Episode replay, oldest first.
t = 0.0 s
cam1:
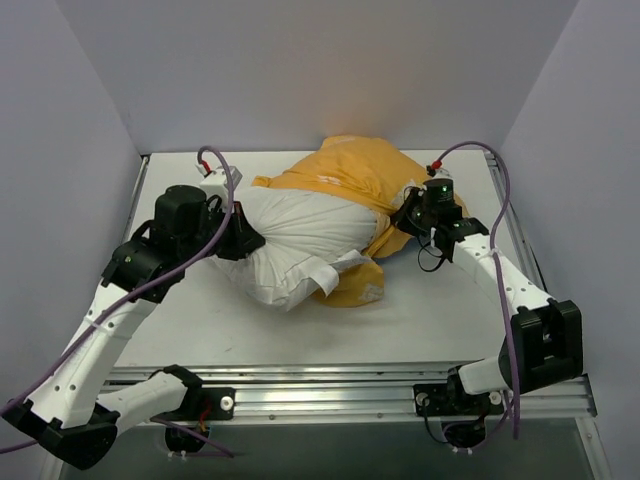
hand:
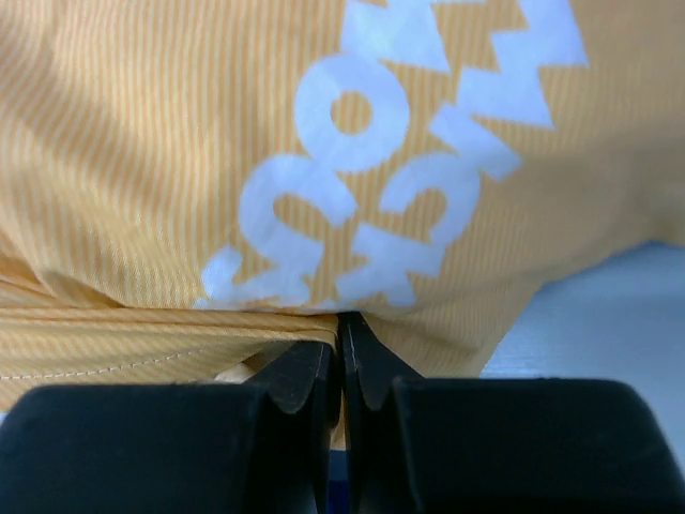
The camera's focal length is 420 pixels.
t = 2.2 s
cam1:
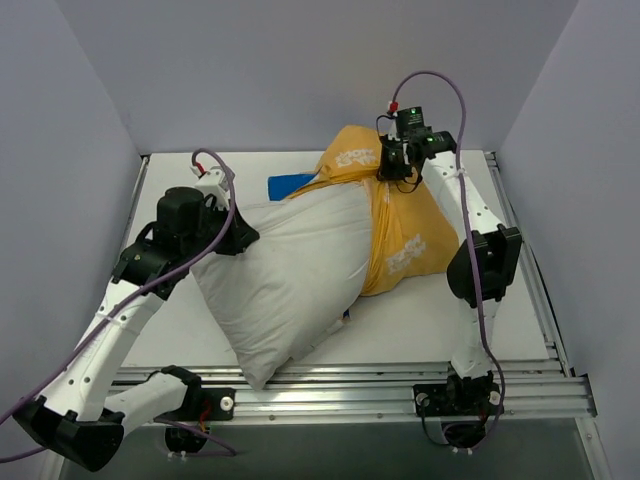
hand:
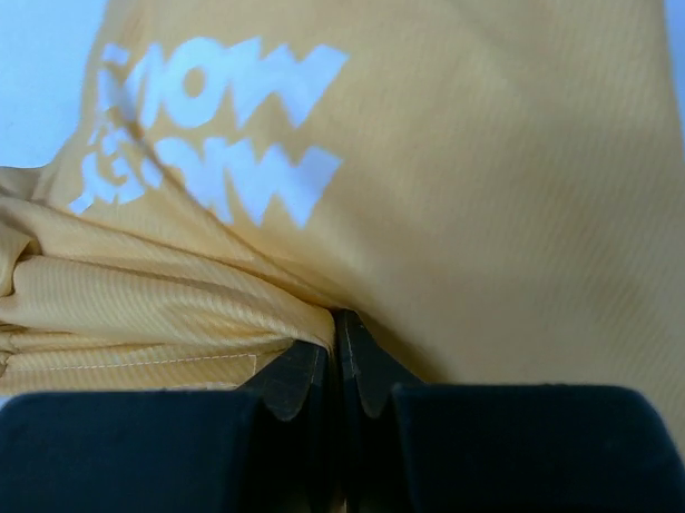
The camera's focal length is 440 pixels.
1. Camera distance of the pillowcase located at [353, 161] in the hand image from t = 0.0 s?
11.0 cm
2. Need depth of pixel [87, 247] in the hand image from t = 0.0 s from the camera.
11.2 cm
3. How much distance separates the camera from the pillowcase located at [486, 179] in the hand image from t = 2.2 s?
14.4 cm
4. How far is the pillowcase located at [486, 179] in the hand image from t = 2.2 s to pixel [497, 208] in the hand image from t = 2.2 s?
1.0 cm
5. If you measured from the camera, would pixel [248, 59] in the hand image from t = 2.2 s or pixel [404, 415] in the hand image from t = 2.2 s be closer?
Pixel [404, 415] in the hand image from t = 2.2 s
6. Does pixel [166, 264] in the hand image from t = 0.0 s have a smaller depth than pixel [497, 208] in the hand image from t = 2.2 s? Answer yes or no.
Yes
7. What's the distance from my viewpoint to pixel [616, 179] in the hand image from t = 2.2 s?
14.2 cm
